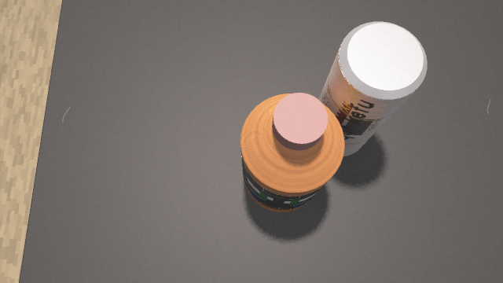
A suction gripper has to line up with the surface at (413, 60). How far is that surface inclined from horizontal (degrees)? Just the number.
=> 0
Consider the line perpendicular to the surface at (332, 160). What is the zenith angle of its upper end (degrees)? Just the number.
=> 53
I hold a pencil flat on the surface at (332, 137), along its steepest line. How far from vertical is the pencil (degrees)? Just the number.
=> 37
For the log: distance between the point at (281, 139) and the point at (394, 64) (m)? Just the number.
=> 0.082
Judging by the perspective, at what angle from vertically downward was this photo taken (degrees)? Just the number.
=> 18
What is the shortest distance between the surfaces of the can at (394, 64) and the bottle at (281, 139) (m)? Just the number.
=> 0.006
